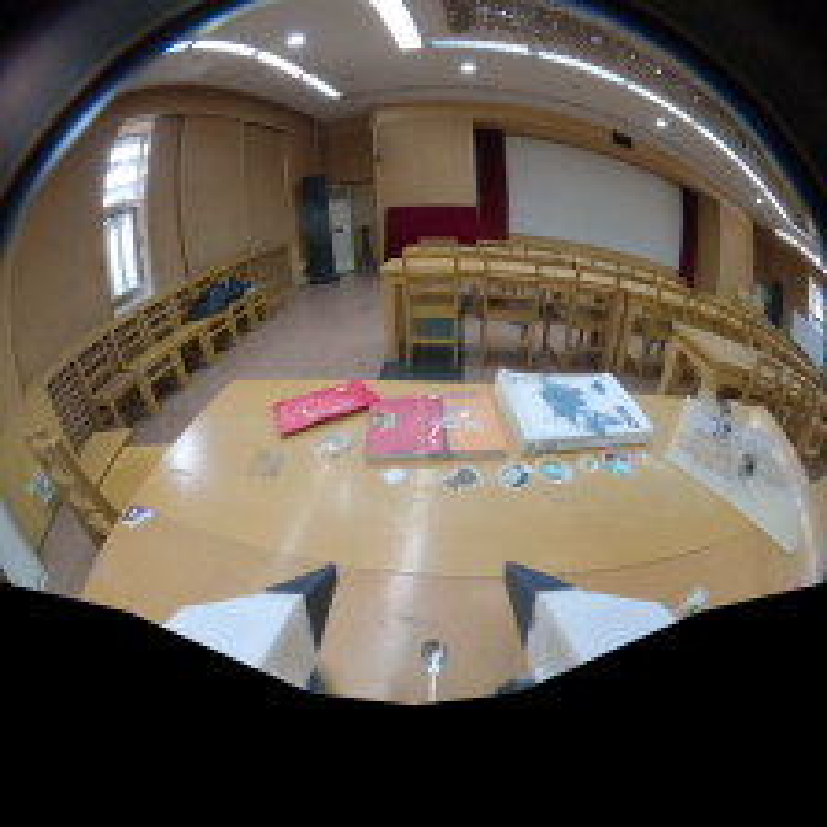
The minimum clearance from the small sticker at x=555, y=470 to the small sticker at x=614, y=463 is 0.072 m.
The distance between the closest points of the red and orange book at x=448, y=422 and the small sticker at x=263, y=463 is 0.147 m.
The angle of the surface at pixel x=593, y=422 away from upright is 88 deg.
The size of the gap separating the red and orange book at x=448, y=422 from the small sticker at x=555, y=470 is 0.060 m.
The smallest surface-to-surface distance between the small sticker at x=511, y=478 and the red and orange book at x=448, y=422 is 0.027 m.
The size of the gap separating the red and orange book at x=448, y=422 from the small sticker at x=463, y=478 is 0.023 m.
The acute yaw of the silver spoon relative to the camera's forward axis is 2 deg.
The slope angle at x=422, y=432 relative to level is 1 deg.
